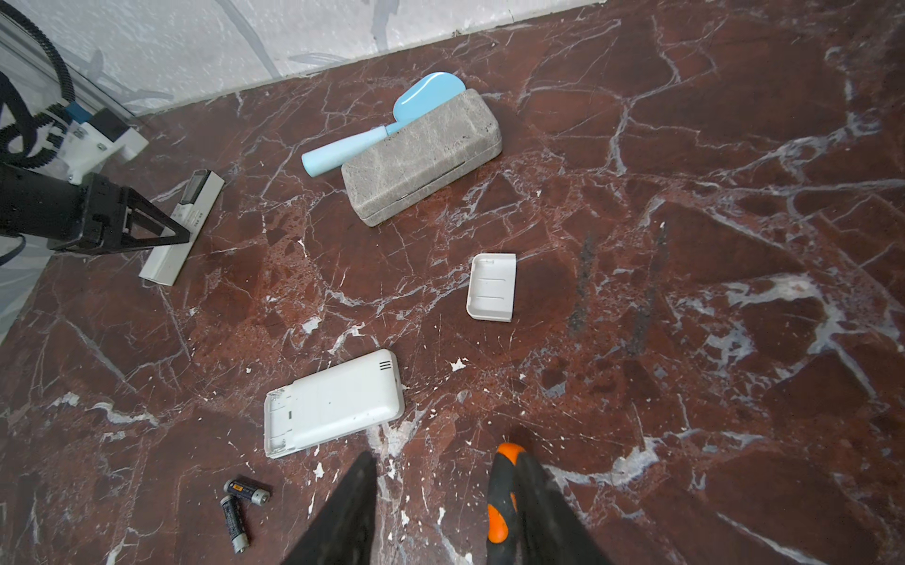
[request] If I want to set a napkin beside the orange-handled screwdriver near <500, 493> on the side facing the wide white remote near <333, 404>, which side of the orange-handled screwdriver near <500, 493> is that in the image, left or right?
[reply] Left
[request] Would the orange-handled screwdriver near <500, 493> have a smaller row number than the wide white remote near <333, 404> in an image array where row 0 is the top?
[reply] No
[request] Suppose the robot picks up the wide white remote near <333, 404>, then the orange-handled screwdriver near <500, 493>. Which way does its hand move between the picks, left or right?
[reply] Right
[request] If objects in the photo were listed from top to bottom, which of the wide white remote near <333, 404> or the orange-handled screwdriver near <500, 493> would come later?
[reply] The orange-handled screwdriver
